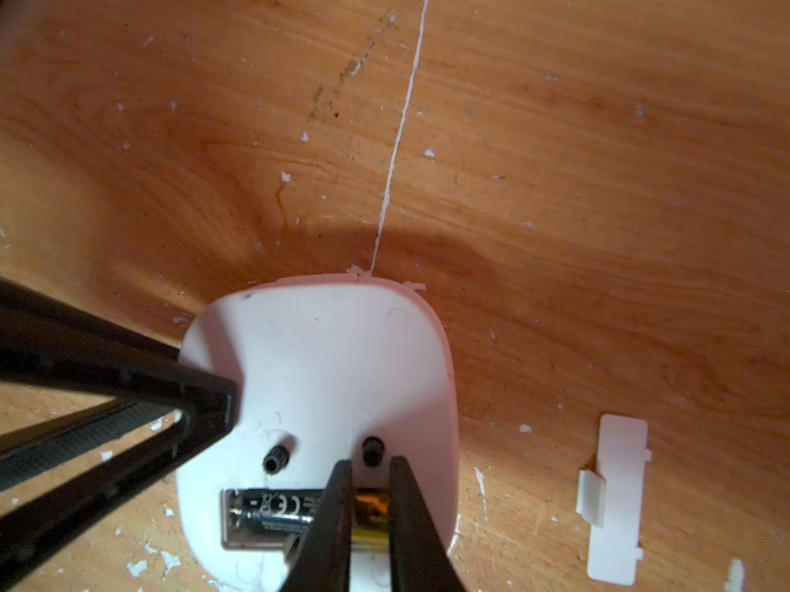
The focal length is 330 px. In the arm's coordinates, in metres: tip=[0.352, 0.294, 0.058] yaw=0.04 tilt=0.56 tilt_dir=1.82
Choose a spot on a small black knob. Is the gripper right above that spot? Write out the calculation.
Small black knob: at (374, 449)
Going straight down, the gripper lands at: (376, 471)
Error right in the picture ≈ -0.001 m
Error up in the picture ≈ 0.006 m
Picture right, in the arm's axes = (cos(yaw), sin(yaw)) = (cos(0.04), sin(0.04)) = (0.999, 0.040)
Picture up, in the arm's axes = (-sin(yaw), cos(yaw)) = (-0.040, 0.999)
Move = error right × picture right + error up × picture up = -0.001 × (0.999, 0.040) + 0.006 × (-0.040, 0.999) = (-0.001, 0.006) m
Goal = tip + move = (0.352, 0.294) + (-0.001, 0.006) = (0.351, 0.300) m
Length of the move = √((-0.001)² + 0.006²) = 0.006 m
Lined up (within 0.02 m)? 0.006 < 0.02, so yes
